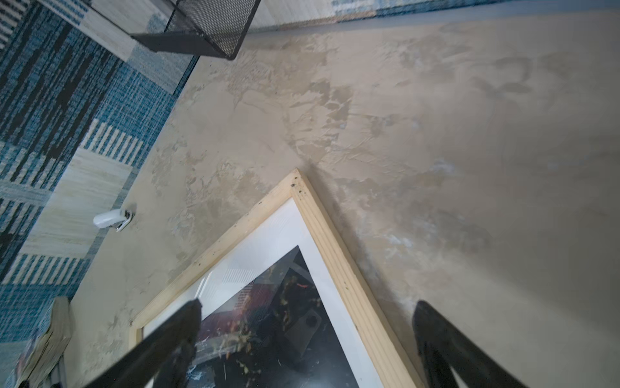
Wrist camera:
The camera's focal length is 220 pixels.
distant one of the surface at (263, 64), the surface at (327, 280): The surface at (263, 64).
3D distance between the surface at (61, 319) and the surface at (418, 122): 75.6 cm.
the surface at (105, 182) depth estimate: 55.1 cm.
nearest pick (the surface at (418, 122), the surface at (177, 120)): The surface at (418, 122).
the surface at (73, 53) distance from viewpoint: 44.9 cm.
